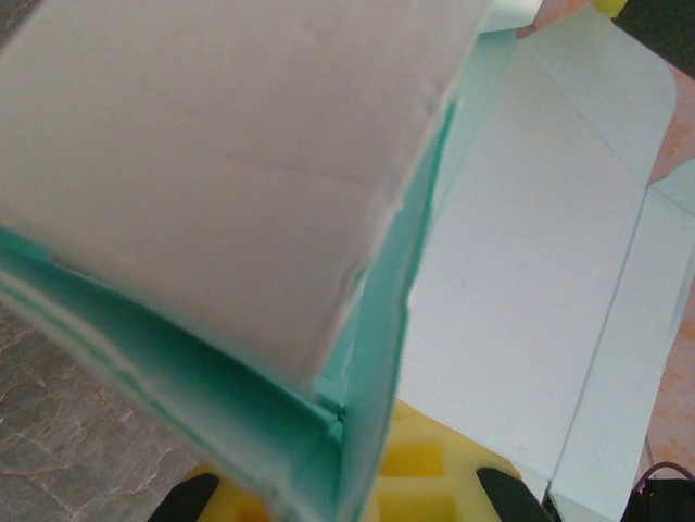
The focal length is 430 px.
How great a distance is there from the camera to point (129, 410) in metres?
0.19

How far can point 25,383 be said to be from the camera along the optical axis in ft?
0.53

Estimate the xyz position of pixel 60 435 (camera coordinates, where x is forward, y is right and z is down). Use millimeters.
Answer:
(168, -112, 69)

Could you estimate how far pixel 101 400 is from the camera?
0.588ft

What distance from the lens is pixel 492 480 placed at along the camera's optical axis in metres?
0.06

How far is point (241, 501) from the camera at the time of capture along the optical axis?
0.06m

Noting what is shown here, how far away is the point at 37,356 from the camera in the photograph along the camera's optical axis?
0.17 metres

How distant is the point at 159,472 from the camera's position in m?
0.19

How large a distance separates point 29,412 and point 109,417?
29 mm

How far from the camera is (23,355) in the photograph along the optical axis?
0.16 metres

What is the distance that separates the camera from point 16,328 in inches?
6.41

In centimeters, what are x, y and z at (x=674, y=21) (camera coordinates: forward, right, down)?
(10.4, 8.2, -5.9)

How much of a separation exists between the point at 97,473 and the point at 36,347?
58 millimetres

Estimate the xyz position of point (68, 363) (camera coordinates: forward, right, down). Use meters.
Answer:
(0.173, -0.112, 0.041)
